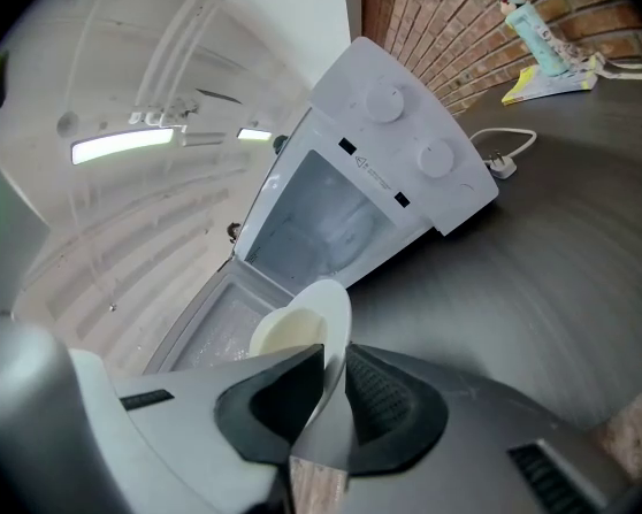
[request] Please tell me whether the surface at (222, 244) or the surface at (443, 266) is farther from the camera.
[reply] The surface at (222, 244)
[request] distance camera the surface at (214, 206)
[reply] 4.5 metres
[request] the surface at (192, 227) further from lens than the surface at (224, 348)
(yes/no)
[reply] Yes
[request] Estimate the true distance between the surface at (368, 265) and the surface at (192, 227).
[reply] 5.3 metres
